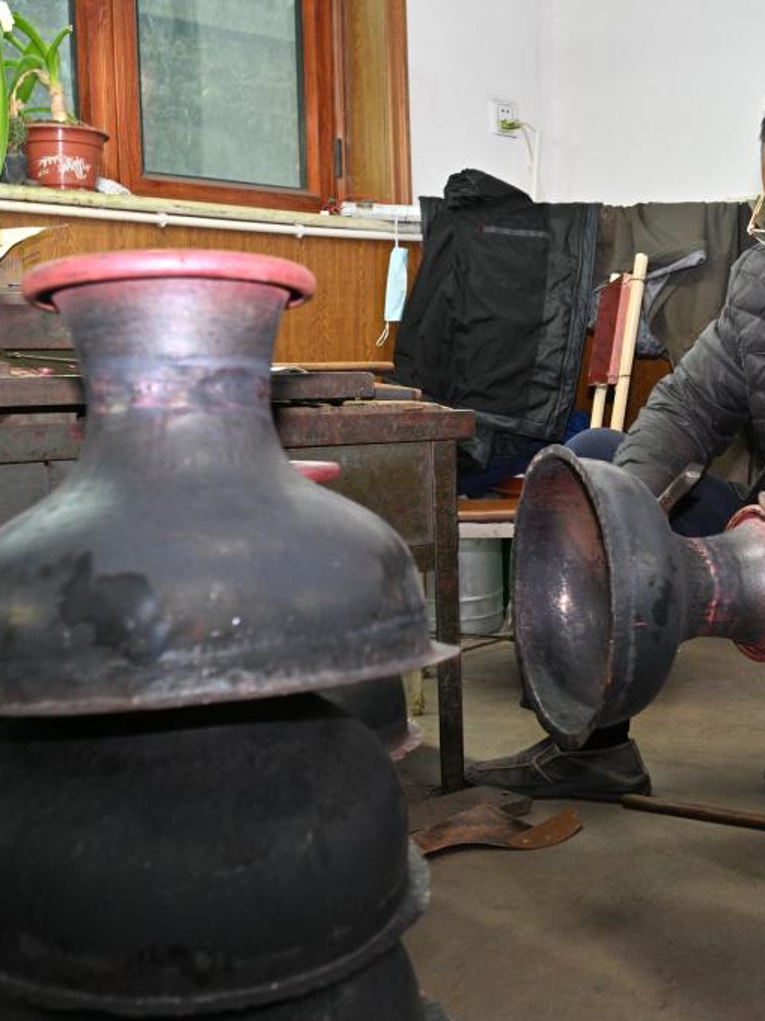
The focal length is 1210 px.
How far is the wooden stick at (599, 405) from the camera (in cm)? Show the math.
Edge pixels: (601, 382), (596, 428)
Actual size: about 16.4 cm
Size in pixels = sqrt((601 - 596)^2 + (428 - 382)^2) = 46 px
Depth = focal length * actual size / size in pixels = 1210 * 16.4 / 46 = 431.4 cm
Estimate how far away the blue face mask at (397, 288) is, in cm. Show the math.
Edge pixels: (398, 243), (391, 323)
Actual size: about 31.1 cm
Size in pixels = sqrt((398 - 391)^2 + (323 - 243)^2) = 80 px
Depth = focal length * actual size / size in pixels = 1210 * 31.1 / 80 = 470.4 cm
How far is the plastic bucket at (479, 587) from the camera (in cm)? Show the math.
Edge pixels: (480, 538), (483, 636)
Actual size: about 35.1 cm
Size in pixels = sqrt((483 - 480)^2 + (636 - 538)^2) = 98 px
Depth = focal length * actual size / size in pixels = 1210 * 35.1 / 98 = 433.4 cm
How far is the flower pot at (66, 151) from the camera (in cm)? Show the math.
Edge pixels: (24, 152), (103, 152)
Actual size: about 25.7 cm
Size in pixels = 103 - 24 = 79 px
Depth = focal length * actual size / size in pixels = 1210 * 25.7 / 79 = 393.6 cm
